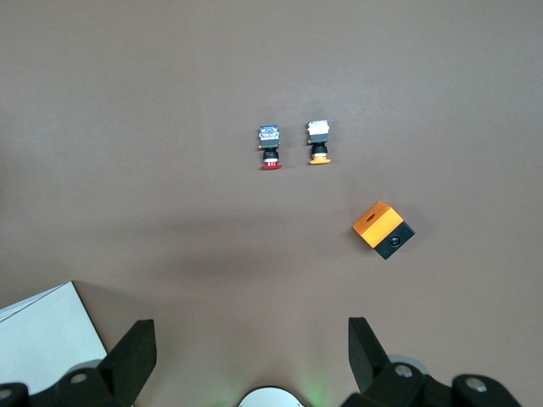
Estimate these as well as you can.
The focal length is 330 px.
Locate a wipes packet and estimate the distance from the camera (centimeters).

This image doesn't seem to have a wipes packet in it.

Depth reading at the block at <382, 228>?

Approx. 56.5 centimeters.

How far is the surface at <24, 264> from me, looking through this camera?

Approx. 67.8 centimeters.

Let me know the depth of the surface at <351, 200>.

Approx. 63.7 centimeters.

